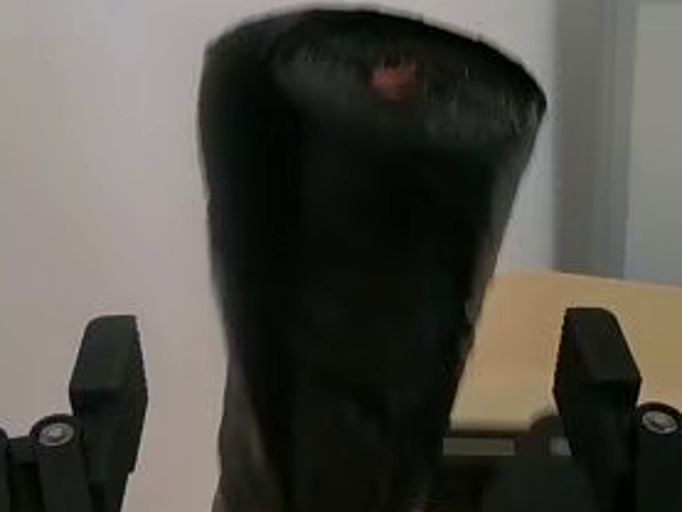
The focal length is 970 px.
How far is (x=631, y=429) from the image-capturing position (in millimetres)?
157

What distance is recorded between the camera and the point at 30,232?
29.2cm

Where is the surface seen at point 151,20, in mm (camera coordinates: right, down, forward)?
(-66, -81, 334)

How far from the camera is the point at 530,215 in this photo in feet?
2.697

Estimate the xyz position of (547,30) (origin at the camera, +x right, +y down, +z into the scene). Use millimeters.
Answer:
(179, -196, 846)

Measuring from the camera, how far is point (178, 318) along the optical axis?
1.244 ft

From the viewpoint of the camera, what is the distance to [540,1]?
2.649 feet

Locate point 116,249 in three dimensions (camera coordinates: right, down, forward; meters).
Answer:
(-0.078, -0.002, 0.334)

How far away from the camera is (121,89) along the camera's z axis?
0.324 metres

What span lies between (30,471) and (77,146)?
0.173 meters

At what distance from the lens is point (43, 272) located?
0.982 feet

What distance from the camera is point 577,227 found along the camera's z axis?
0.915 metres

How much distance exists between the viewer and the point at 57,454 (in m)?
0.152
